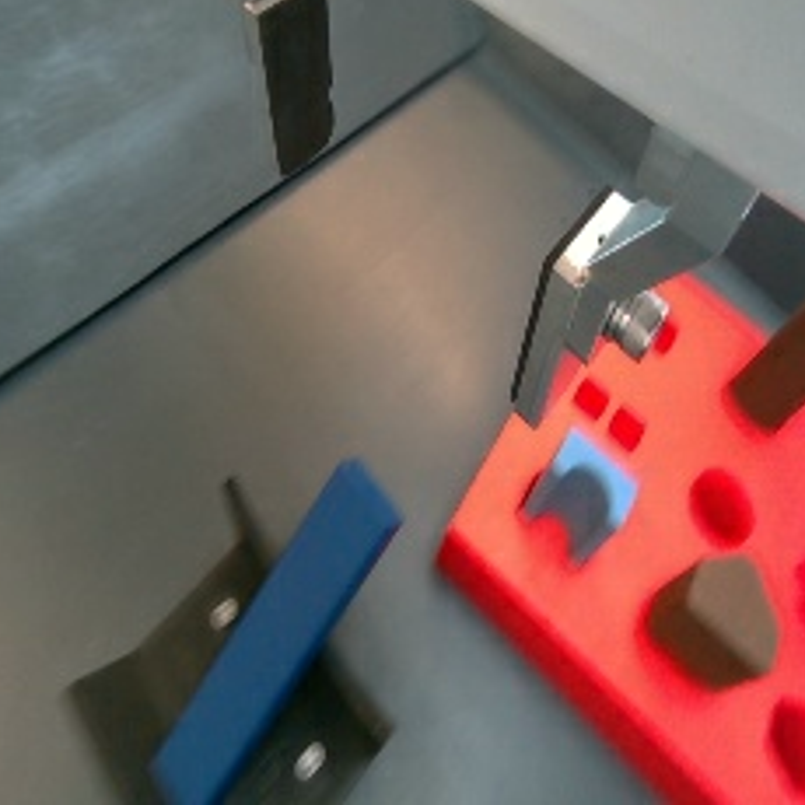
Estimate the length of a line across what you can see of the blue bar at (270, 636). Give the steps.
True span ≈ 3.6 cm
Endpoints: (241, 618), (309, 661)
Span in the image = √((309 - 241)² + (661 - 618)²) = 80 px
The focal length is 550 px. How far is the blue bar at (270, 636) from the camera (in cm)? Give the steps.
Distance from the camera = focal length · true span / span in the image = 550 · 3.6 / 80 = 24.8 cm
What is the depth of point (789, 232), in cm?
43.2
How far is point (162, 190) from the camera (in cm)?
40.2
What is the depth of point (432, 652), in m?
0.320
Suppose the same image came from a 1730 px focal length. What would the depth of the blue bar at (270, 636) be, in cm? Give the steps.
Distance from the camera = focal length · true span / span in the image = 1730 · 3.6 / 80 = 77.8 cm
